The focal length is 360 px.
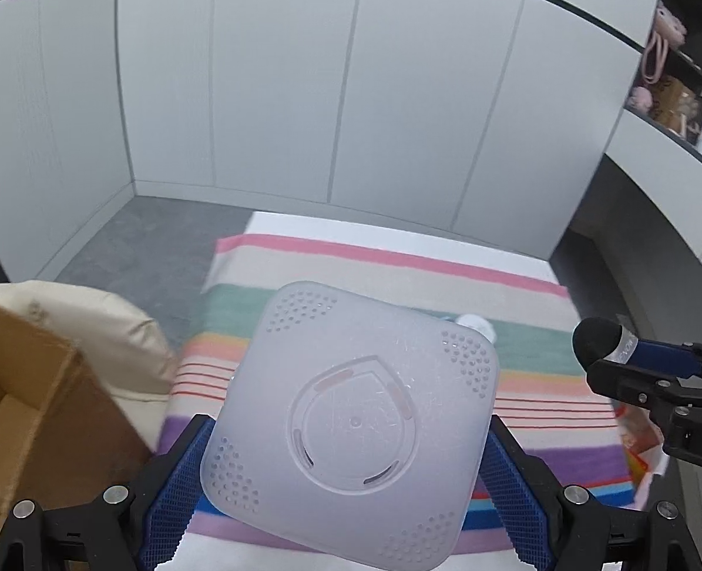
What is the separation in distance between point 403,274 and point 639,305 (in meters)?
1.49

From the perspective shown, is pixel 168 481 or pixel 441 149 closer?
pixel 168 481

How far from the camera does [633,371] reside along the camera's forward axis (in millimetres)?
135

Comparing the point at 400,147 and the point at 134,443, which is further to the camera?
the point at 400,147

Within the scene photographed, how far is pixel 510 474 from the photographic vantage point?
7.8 cm

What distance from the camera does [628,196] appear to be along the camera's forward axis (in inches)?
57.58

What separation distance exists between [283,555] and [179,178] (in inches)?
56.69

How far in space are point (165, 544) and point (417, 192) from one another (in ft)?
4.19

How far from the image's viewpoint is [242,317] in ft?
1.36

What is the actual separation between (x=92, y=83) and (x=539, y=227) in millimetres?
1738

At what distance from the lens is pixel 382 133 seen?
111.6cm

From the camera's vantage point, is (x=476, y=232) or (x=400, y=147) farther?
(x=476, y=232)

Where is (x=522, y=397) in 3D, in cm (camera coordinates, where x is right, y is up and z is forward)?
(21.0, -13.1, 38.9)

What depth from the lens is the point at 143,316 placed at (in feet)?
1.11

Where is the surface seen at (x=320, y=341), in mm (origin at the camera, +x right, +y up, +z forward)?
(-9, -17, 106)

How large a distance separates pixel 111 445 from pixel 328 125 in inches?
44.35

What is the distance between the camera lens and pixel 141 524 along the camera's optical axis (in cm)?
5.5

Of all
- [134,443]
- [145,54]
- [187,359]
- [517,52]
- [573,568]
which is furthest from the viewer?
[145,54]

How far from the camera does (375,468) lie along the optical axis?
9.0 centimetres

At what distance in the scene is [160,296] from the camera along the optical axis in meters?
1.01

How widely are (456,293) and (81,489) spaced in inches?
19.50

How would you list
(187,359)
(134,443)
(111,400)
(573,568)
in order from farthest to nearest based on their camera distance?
(187,359) → (134,443) → (111,400) → (573,568)

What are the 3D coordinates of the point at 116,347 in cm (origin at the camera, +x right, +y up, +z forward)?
(-24.9, -5.9, 32.1)
